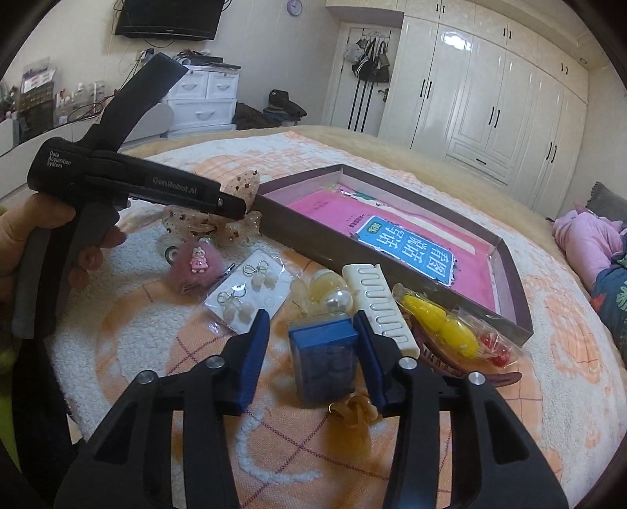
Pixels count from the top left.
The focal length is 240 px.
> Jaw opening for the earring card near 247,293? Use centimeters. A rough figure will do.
4
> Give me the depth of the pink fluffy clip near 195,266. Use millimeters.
140
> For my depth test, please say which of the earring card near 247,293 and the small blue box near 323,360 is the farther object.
earring card
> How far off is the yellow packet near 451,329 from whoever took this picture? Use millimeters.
130
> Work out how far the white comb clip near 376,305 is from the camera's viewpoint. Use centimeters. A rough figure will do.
14
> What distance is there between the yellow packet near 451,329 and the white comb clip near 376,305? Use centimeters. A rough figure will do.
5
